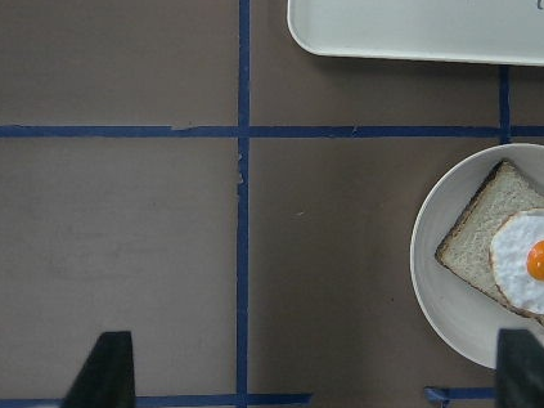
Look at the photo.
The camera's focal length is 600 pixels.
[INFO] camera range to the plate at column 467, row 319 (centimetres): 53.2
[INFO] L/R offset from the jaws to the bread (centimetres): right 19.9
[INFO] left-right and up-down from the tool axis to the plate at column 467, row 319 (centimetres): right 16.7 / down 15.1
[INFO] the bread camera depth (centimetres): 52.5
